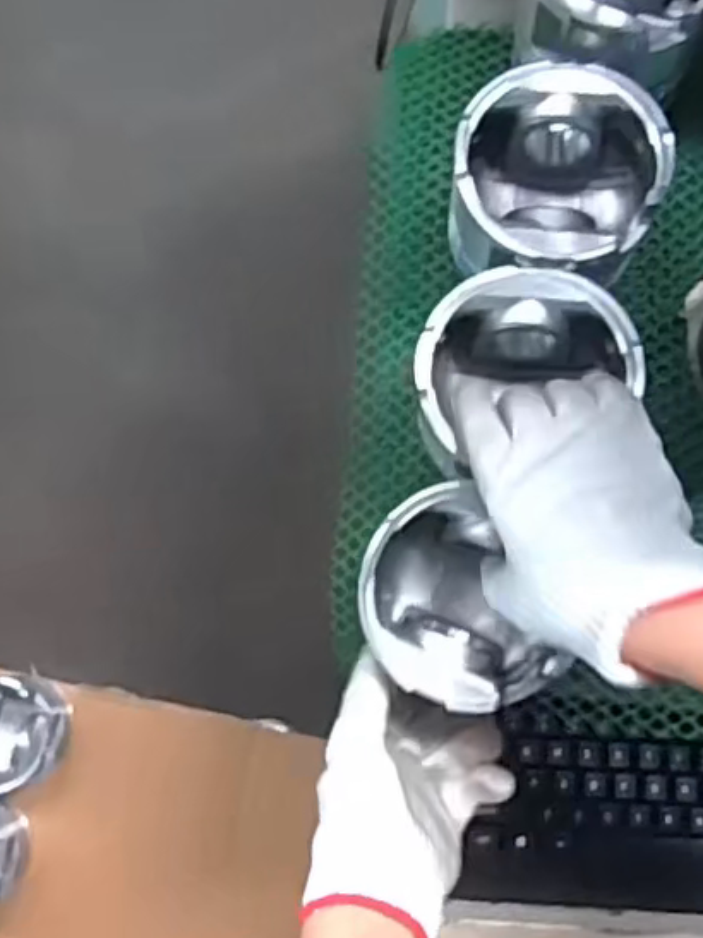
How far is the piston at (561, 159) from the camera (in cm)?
55.6
